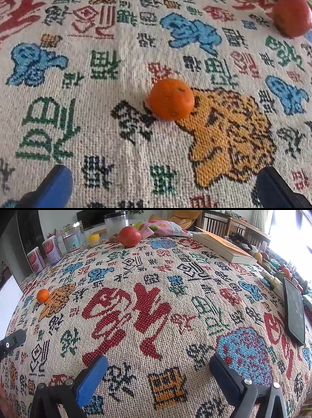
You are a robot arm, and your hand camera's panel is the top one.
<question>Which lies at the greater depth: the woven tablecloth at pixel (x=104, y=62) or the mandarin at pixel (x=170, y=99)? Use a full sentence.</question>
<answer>Of the woven tablecloth at pixel (x=104, y=62) and the mandarin at pixel (x=170, y=99), the one sitting further away is the woven tablecloth.</answer>
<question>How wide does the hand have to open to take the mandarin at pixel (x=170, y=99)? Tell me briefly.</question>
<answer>For the mandarin at pixel (x=170, y=99), the width is 0.034 metres.</answer>
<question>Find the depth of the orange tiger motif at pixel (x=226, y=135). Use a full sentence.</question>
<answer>From the lens, the orange tiger motif at pixel (x=226, y=135) is about 0.182 metres away.</answer>
